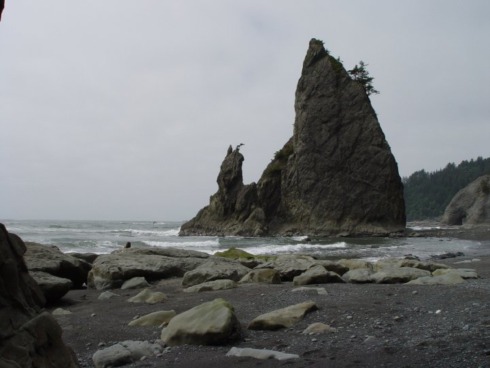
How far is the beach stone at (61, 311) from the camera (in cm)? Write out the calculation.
Opposite edges: (51, 312), (71, 312)
True size ≈ 35.0 cm
Size in the image = 71 - 51 = 20 px
Focal length ≈ 420 px
Distance from the camera = focal length · true size / size in the image = 420 · 35.0 / 20 = 735.0 cm
